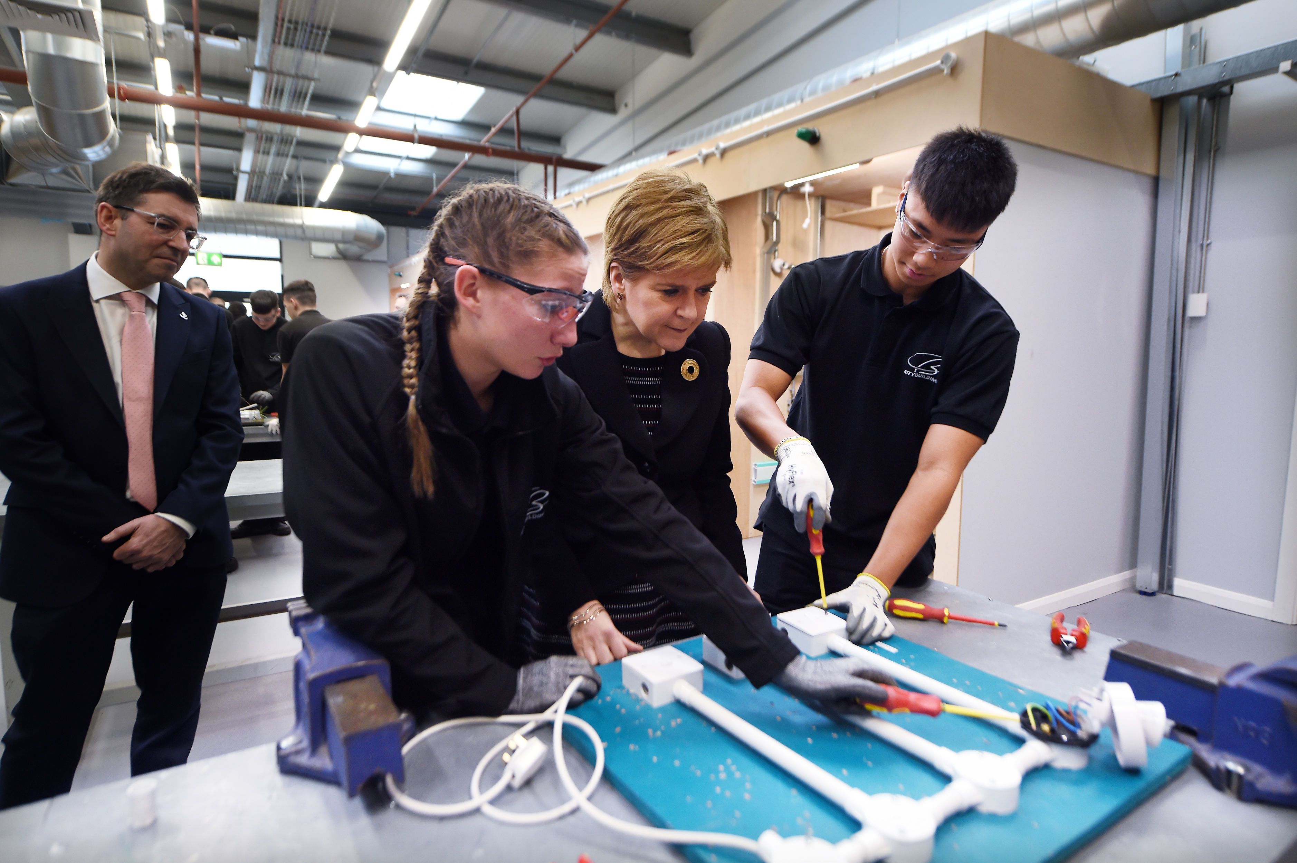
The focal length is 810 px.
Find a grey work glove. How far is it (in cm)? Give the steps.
Location: (834, 683)
Endpoints: (774, 678), (894, 684)
Apparent span = sqrt((894 - 774)^2 + (684 - 678)^2) = 120 px
Actual span: about 13.6 cm
Distance = focal length * actual span / apparent span = 810 * 13.6 / 120 = 91.8 cm
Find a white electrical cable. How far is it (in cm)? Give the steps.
Location: (563, 774)
Endpoints: (402, 748), (755, 841)
Apparent span = sqrt((755 - 402)^2 + (841 - 748)^2) = 365 px
Actual span: about 34.7 cm
Distance = focal length * actual span / apparent span = 810 * 34.7 / 365 = 77.0 cm
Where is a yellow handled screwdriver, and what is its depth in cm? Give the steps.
Location: (816, 551)
Endpoints: (808, 501), (826, 609)
Apparent span = sqrt((826 - 808)^2 + (609 - 501)^2) = 109 px
Actual span: about 17.4 cm
Distance = focal length * actual span / apparent span = 810 * 17.4 / 109 = 129.3 cm
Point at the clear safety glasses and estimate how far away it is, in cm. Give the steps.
Location: (540, 297)
Endpoints: (445, 258), (582, 314)
Apparent span = sqrt((582 - 445)^2 + (314 - 258)^2) = 148 px
Actual span: about 18.2 cm
Distance = focal length * actual span / apparent span = 810 * 18.2 / 148 = 99.6 cm
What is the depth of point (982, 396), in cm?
132.8
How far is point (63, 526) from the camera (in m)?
1.500
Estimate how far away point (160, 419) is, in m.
1.608
